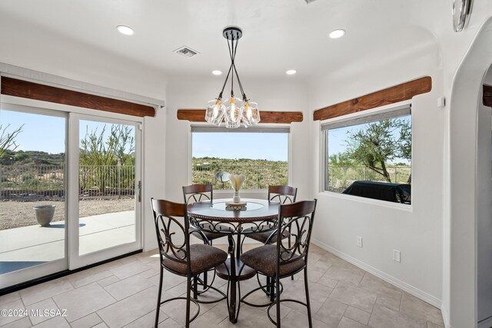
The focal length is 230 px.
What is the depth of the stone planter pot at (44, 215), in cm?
264.6
